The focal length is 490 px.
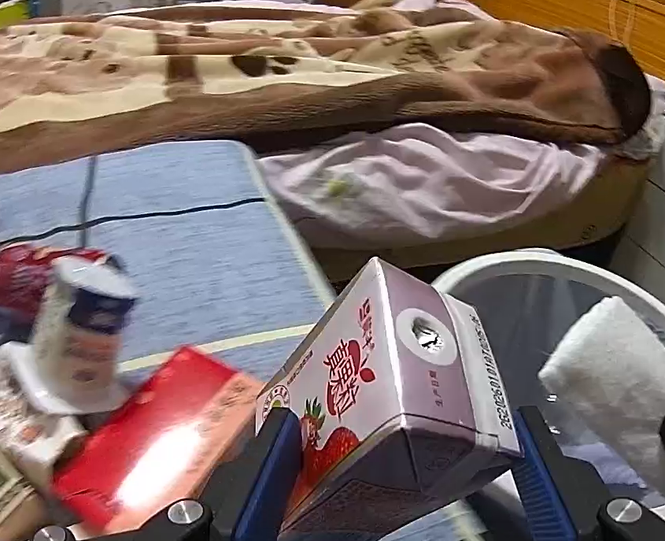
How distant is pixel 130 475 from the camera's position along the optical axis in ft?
0.607

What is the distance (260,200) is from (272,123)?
239 millimetres

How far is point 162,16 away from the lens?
1.465 m

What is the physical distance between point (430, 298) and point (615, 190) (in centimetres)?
91.1

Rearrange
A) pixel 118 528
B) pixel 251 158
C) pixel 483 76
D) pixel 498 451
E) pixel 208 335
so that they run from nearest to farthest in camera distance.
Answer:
1. pixel 498 451
2. pixel 118 528
3. pixel 208 335
4. pixel 251 158
5. pixel 483 76

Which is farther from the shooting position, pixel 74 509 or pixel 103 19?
pixel 103 19

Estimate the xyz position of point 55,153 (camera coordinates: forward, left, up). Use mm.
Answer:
(558, 374, 155)

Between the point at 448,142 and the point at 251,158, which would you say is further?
the point at 448,142

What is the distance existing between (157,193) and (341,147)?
1.026ft

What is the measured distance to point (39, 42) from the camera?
106.3 centimetres

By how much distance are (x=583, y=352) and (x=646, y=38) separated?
4.626 ft

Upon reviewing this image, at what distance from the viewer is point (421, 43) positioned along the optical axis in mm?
991

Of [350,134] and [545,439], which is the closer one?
[545,439]

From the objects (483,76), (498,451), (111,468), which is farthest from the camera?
(483,76)

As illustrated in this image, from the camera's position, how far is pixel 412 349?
10.0cm

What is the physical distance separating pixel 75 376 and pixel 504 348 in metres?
0.323

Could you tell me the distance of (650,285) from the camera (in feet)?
2.814

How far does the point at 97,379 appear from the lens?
0.698ft

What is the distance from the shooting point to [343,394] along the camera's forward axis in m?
0.105

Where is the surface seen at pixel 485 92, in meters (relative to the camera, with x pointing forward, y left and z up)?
(0.817, -0.272, 0.331)

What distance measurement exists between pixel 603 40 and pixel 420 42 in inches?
16.07

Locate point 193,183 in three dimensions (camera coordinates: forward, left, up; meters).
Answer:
(0.424, 0.128, 0.079)

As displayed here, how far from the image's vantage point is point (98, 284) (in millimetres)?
208
